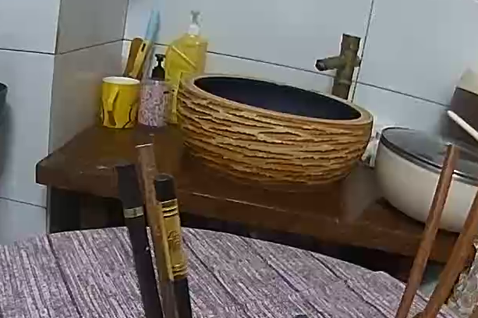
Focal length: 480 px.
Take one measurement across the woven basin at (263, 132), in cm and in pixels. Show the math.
Real span ≈ 33.4 cm
Edges: (178, 114), (362, 151)
Apparent span = √((362 - 178)² + (151 - 114)²) = 188 px
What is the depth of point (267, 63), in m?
1.12
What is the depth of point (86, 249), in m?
0.55
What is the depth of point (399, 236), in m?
0.75
